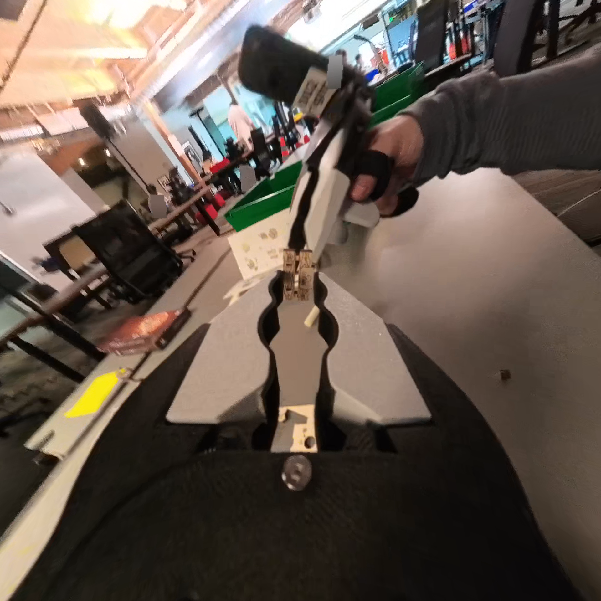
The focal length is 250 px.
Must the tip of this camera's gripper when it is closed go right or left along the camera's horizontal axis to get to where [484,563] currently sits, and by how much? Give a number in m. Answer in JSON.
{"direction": "right", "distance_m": 0.029}

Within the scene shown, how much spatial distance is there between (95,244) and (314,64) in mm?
2098

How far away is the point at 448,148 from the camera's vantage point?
0.224m

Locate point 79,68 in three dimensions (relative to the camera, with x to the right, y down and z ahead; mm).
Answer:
(-4114, -4318, 4698)

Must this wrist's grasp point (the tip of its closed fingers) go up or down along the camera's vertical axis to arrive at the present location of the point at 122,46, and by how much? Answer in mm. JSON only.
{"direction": "up", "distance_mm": 4455}

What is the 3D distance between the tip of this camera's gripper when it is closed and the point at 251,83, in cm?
17.8

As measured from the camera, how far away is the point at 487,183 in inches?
13.72

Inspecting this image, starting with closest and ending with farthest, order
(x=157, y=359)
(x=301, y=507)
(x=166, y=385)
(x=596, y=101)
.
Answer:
1. (x=301, y=507)
2. (x=166, y=385)
3. (x=596, y=101)
4. (x=157, y=359)

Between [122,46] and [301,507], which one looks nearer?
[301,507]

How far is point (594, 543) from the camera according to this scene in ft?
0.359

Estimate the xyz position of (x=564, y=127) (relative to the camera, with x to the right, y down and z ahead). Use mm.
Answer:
(218, -143, 208)

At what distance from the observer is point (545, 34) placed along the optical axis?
10.448 ft

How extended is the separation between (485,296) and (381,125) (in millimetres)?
175

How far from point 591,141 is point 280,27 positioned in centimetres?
622.1

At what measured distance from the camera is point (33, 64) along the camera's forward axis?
12.981ft

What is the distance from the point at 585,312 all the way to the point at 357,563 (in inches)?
9.33

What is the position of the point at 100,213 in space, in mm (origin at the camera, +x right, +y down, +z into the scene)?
(-1388, -607, 1754)

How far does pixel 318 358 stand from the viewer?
26.1 cm

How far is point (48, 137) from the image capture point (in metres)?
4.578

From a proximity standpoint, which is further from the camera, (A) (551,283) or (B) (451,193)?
(B) (451,193)

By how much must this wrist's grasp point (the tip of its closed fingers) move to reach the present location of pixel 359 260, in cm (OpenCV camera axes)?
(8.4, -4.1, 20.7)

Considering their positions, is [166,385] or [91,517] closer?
[91,517]

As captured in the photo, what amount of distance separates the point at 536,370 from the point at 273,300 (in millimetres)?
182

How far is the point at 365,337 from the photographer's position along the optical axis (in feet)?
0.293

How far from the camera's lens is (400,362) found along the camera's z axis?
0.080 metres

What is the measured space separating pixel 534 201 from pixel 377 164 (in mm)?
222

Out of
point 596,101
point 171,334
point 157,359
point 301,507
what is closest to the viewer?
point 301,507
